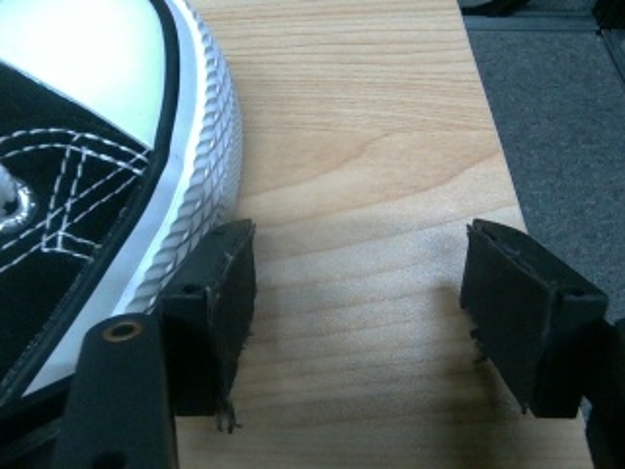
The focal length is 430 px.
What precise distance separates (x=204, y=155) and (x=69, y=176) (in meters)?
0.029

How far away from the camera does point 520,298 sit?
0.241 ft

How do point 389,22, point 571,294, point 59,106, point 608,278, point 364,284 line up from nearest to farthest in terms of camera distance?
point 571,294 → point 59,106 → point 364,284 → point 389,22 → point 608,278

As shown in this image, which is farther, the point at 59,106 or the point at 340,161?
the point at 340,161

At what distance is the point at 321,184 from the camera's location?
0.130 metres

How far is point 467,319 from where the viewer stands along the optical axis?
10.8 cm

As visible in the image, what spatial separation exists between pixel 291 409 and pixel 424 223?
62 mm

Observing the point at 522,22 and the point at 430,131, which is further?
the point at 522,22

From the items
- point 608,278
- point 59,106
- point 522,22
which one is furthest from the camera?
point 522,22

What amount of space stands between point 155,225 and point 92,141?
0.84 inches

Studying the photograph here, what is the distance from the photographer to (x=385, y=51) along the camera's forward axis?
16.0 centimetres

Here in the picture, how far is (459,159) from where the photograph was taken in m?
0.134

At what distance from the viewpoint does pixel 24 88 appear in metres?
0.088

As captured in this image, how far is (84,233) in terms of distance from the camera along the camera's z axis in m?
0.082

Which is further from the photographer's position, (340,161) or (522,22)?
(522,22)

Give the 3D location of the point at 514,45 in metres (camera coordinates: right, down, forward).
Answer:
(0.476, -0.443, 0.985)

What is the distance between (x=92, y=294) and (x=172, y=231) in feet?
0.065

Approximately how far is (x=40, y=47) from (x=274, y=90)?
74 millimetres

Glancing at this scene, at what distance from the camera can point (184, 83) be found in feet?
0.332

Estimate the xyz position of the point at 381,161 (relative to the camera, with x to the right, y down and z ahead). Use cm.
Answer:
(2.2, -2.3, 13.4)

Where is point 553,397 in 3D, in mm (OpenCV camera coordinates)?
(41, 27, 70)

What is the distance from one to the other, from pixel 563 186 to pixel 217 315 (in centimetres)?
87.4

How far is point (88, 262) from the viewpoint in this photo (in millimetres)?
81
